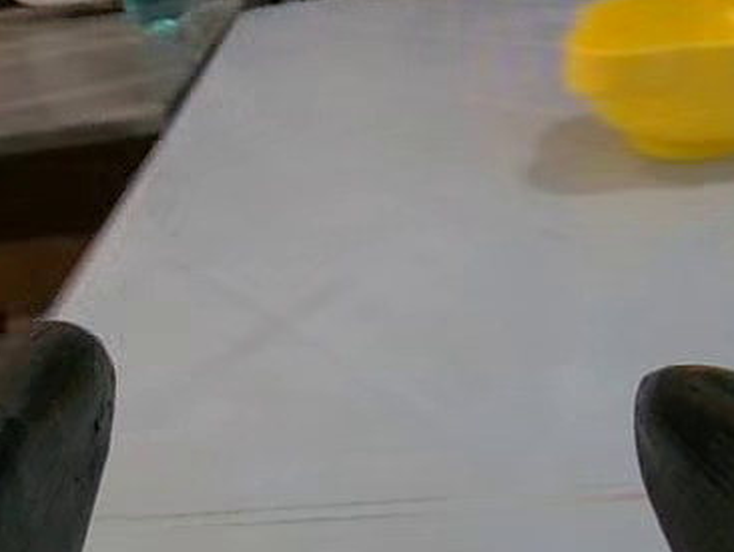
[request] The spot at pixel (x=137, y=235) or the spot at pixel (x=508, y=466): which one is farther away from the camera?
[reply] spot at pixel (x=137, y=235)
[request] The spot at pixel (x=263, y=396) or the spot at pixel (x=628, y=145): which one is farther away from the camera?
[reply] spot at pixel (x=628, y=145)
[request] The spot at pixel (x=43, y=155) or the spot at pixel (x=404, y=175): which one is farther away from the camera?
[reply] spot at pixel (x=43, y=155)
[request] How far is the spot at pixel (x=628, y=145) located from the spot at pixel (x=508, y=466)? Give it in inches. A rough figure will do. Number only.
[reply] 9
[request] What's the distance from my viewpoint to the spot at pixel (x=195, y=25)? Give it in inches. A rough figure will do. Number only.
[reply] 31
